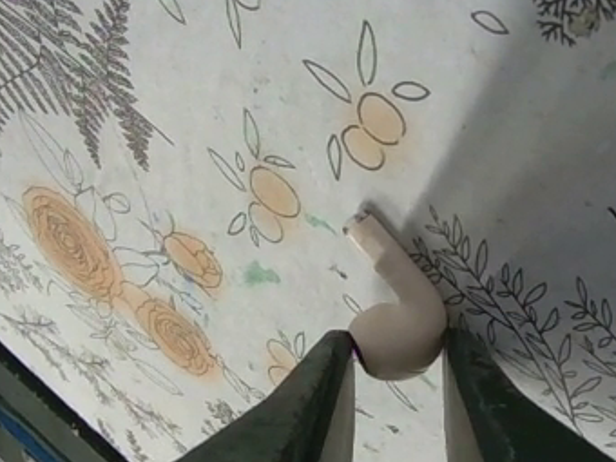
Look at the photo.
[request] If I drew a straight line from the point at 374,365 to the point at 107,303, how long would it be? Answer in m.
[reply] ~0.126 m
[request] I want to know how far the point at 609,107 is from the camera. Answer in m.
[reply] ~0.102 m
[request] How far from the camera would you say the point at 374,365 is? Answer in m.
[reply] ~0.141 m
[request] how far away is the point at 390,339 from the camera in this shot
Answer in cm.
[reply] ~14.0 cm
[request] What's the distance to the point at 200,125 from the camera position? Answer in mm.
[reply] ~163 mm
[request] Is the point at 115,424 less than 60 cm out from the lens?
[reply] yep
